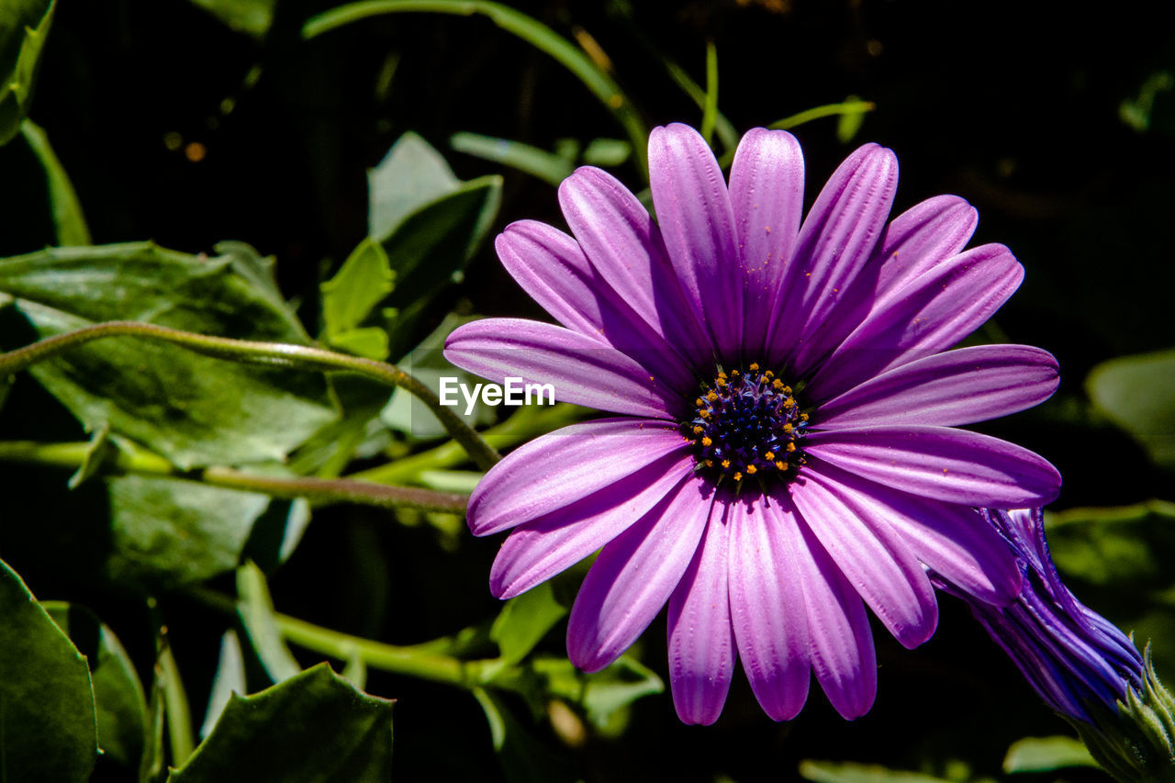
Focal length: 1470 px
[request] How far into the scene is the dark blue disc floret, counting from the camera in cm? A rough figure will do.
[reply] 16
[request] Tell me the distance from the viewpoint to the purple petal at (940,464). I need it in cm. A rough figure will do.
[reply] 15
